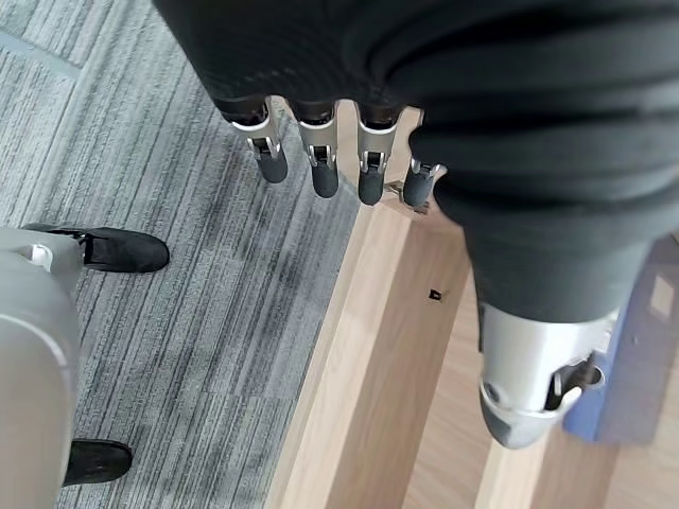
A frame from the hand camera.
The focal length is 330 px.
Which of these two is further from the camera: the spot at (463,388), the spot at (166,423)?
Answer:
spot at (463,388)
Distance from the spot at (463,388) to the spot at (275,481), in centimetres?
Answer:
44.7
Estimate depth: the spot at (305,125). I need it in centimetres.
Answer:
14.8
